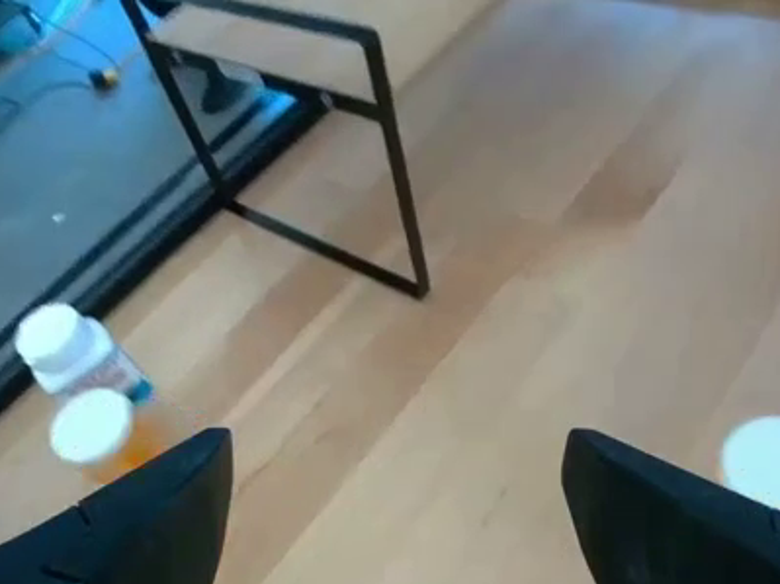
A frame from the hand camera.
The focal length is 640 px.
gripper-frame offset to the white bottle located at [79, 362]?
Left: 6.4 in, down: 2.9 in, forward: 9.9 in
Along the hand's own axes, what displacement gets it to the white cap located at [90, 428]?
Left: 5.7 in, down: 3.8 in, forward: 8.2 in
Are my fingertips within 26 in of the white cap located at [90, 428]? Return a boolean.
True
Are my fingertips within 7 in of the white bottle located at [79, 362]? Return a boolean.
False
